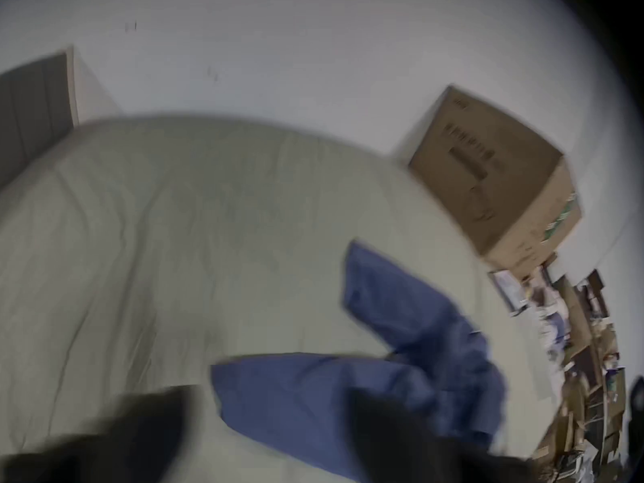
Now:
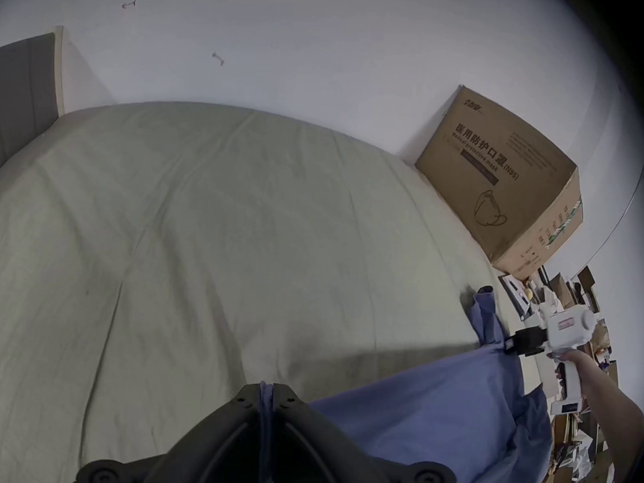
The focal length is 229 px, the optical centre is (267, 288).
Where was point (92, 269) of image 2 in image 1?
[93, 251]
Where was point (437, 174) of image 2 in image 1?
[429, 173]
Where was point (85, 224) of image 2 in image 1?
[90, 219]
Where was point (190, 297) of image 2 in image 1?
[161, 271]
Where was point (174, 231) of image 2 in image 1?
[156, 224]
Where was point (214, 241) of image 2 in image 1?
[186, 231]
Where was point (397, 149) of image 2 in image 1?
[389, 150]
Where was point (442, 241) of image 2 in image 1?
[419, 234]
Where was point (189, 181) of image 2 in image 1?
[174, 185]
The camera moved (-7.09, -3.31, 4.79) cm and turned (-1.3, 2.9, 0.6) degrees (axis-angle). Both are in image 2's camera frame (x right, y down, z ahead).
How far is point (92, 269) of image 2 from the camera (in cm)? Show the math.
In image 1: (93, 251)
Lens distortion: too large to triangulate
Depth by eye ≈ 18.6 cm
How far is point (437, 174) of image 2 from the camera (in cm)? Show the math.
In image 1: (429, 173)
Lens distortion: too large to triangulate
Depth by eye ≈ 72.1 cm
